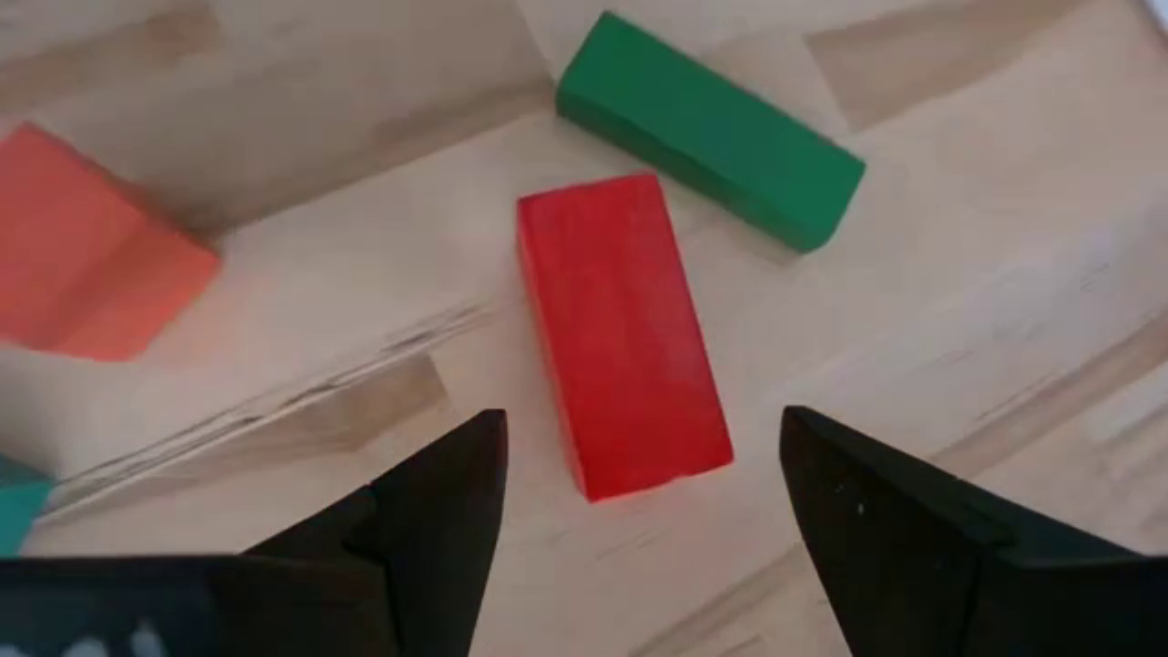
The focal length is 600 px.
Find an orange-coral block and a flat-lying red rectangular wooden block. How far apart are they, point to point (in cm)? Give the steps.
Orange-coral block: at (83, 247), depth: about 10.0 cm
Flat-lying red rectangular wooden block: at (621, 333), depth: about 11.6 cm
Difference in the image plane: about 9.4 cm
Depth difference = 11.6 - 10.0 = 1.6 cm
Total distance = sqrt(difference in the image plane^2 + depth difference^2) = sqrt(9.4^2 + 1.6^2) = 9.5 cm
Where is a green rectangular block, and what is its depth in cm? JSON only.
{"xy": [709, 126], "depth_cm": 13.8}
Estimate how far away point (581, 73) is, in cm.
13.6
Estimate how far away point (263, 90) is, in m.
0.139
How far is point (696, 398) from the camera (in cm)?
11.6
